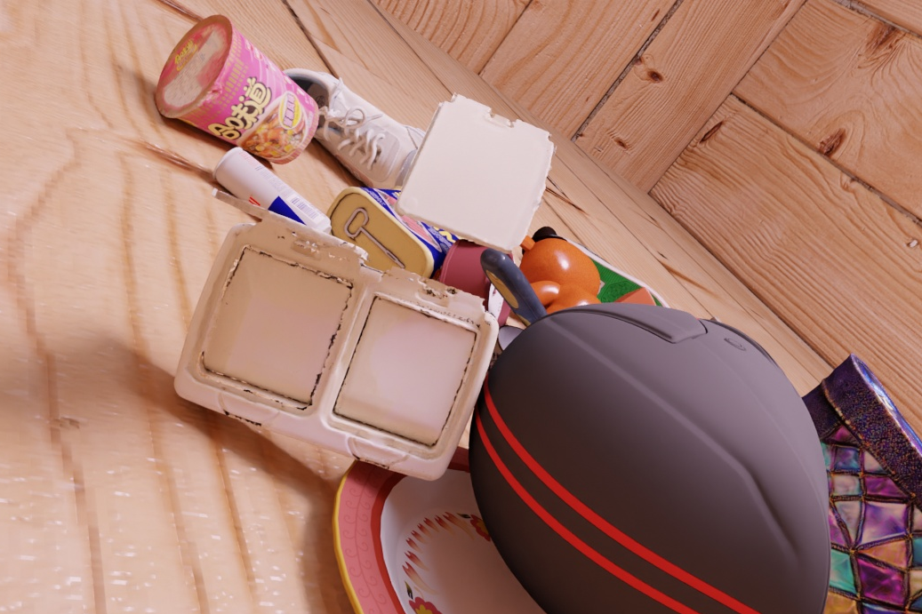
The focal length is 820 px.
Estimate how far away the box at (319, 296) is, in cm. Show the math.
Edges: (455, 94), (343, 455)
Real size ≈ 17.3 cm
Size in the image = sqrt((455 - 343)^2 + (455 - 94)^2) = 378 px
Depth = focal length * real size / size in the image = 820 * 17.3 / 378 = 37.5 cm
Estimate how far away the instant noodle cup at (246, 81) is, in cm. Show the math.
Edges: (168, 56), (318, 121)
Real size ≈ 14.3 cm
Size in the image = sqrt((318 - 168)^2 + (121 - 56)^2) = 163 px
Depth = focal length * real size / size in the image = 820 * 14.3 / 163 = 71.9 cm
